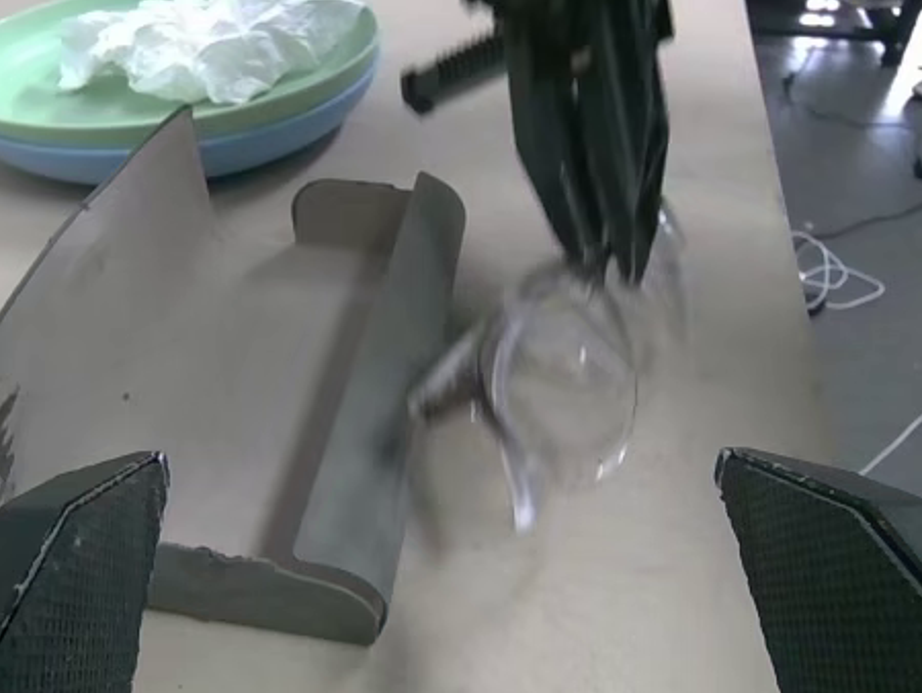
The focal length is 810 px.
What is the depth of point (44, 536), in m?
0.071
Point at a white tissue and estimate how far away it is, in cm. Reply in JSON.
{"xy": [224, 46], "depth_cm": 28.8}
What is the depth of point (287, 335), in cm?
24.9
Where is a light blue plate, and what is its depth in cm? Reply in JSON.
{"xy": [242, 150], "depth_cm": 29.6}
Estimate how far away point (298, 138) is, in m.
0.307
